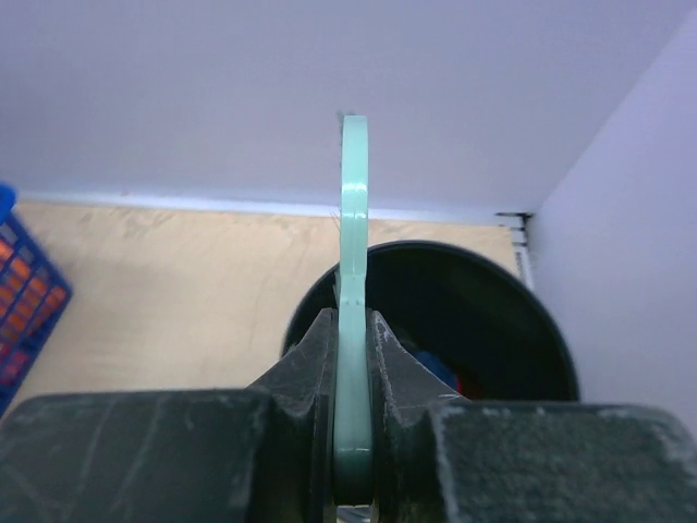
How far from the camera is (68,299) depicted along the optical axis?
0.571 meters

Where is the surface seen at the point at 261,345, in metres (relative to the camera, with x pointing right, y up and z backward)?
(-0.127, -0.104, -0.572)

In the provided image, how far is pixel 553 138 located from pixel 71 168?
693mm

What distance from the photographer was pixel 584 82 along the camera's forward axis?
1.619ft

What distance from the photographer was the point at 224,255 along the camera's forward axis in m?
0.631

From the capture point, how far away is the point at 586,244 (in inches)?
22.74

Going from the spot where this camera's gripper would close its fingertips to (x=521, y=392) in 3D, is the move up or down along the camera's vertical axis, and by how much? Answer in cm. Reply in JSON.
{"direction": "down", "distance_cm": 9.9}

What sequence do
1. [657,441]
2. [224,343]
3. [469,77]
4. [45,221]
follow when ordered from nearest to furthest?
[657,441], [469,77], [224,343], [45,221]

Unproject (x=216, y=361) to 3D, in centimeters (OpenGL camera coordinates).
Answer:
(-18.4, -12.1, -55.8)

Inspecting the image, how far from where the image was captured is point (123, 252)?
2.033 ft

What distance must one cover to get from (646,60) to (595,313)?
0.299 meters

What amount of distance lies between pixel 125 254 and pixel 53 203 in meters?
0.154

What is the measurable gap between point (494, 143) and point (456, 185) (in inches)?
3.85

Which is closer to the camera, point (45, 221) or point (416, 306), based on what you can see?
point (416, 306)

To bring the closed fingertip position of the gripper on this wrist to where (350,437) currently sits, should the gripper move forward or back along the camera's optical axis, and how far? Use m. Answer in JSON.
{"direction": "back", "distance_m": 0.041}

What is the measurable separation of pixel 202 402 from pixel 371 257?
1.071ft

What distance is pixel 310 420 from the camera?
0.063 metres

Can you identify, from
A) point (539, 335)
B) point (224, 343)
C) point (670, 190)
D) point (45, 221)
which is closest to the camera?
point (539, 335)

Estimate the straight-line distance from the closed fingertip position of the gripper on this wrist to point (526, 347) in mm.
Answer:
273

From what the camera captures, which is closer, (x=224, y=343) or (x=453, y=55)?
(x=453, y=55)

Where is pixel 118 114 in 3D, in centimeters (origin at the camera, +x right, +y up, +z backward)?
(-30.6, 19.6, -54.3)

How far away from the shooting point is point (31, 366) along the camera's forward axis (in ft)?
1.746

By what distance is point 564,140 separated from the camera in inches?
22.55

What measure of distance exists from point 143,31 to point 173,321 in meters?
0.349

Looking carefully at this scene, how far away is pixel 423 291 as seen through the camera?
43.1cm

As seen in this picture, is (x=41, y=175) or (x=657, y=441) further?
(x=41, y=175)

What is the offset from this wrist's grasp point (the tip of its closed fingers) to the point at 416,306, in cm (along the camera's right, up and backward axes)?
(6.6, -2.4, -31.8)
